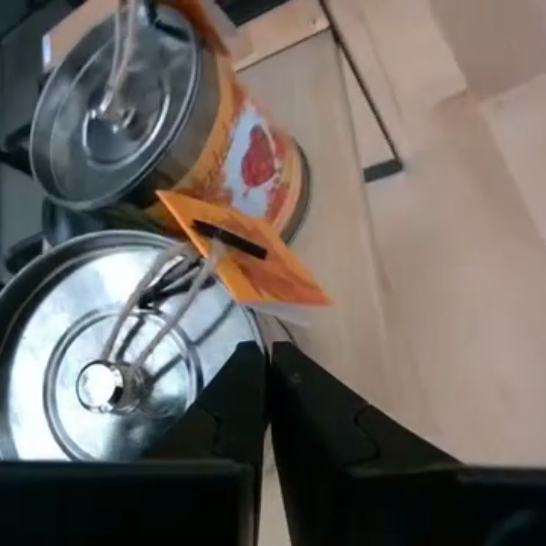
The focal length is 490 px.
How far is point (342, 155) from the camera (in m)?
0.216
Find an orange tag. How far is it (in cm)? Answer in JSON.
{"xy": [270, 282], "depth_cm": 13.1}
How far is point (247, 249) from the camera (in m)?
0.139
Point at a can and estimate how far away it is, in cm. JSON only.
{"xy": [200, 144], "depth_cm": 15.5}
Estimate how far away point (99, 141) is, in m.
0.163
